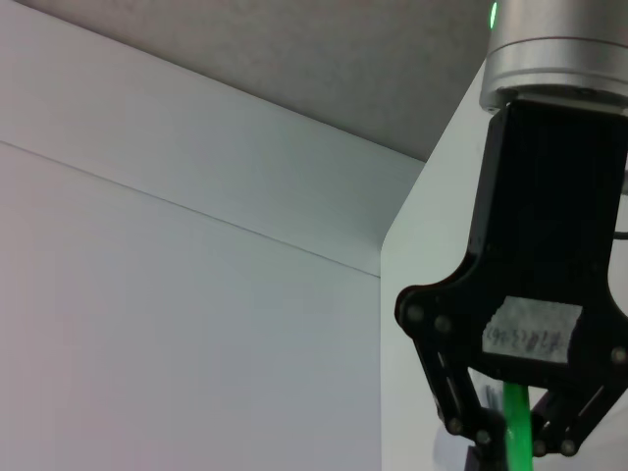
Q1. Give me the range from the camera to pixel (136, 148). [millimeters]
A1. 884 millimeters

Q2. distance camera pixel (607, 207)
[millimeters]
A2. 141 millimeters

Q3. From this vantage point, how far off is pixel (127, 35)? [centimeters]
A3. 112.0 centimeters

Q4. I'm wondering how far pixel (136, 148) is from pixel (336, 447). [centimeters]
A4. 52.5 centimeters

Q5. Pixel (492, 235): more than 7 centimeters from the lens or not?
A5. yep

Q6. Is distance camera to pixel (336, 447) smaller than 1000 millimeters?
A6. yep

